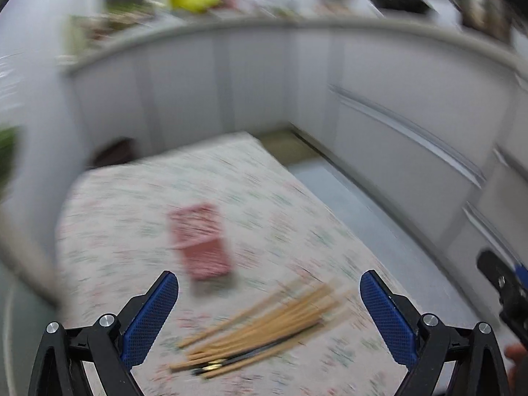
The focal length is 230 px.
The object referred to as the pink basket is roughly 12.1 cm long.
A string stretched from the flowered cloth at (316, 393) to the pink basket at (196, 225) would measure 31.2 cm.
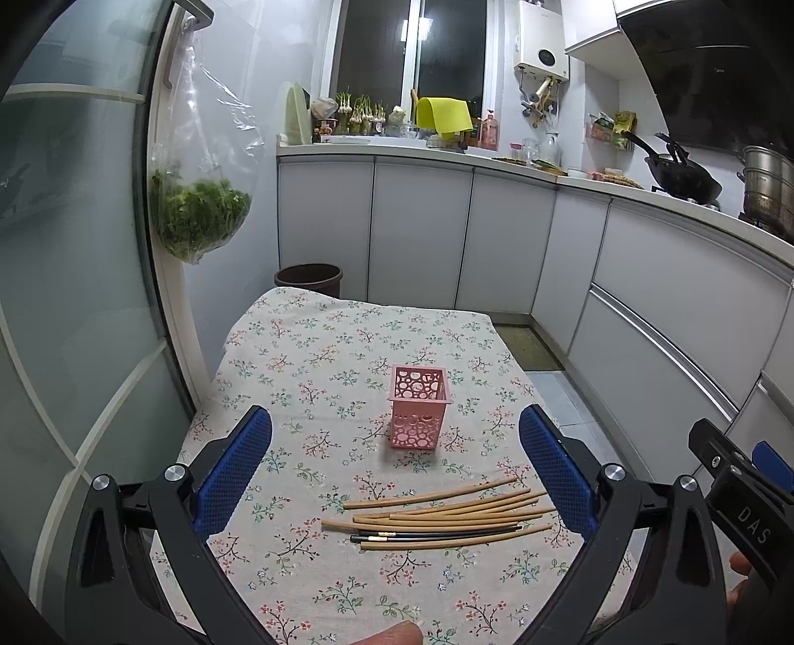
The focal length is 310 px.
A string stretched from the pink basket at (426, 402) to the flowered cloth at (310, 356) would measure 30.6 cm.
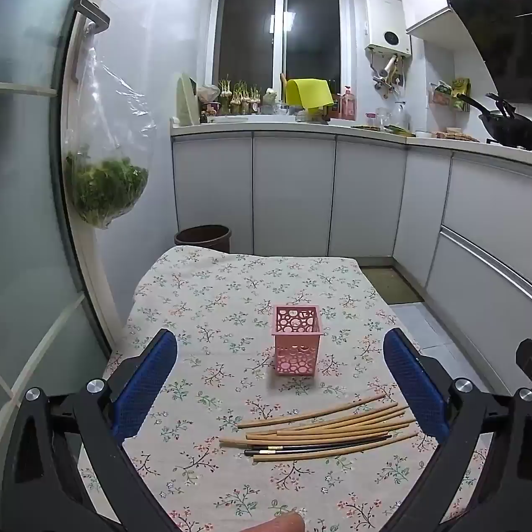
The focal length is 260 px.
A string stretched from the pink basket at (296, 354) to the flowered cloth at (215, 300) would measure 28.6 cm.
